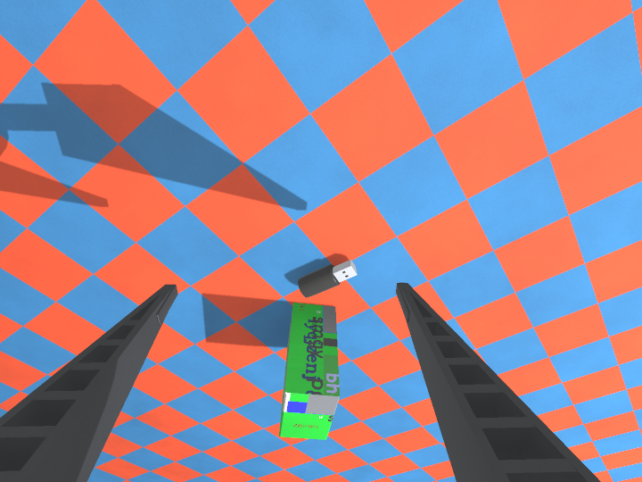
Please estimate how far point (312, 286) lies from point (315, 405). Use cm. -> 6.4
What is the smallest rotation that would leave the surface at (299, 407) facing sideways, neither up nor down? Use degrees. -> 90
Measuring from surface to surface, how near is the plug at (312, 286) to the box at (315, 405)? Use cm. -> 1.4
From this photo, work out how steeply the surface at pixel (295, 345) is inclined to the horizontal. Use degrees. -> 90
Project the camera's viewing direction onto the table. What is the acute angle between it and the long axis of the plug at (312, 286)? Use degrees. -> 60
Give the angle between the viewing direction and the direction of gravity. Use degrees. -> 36
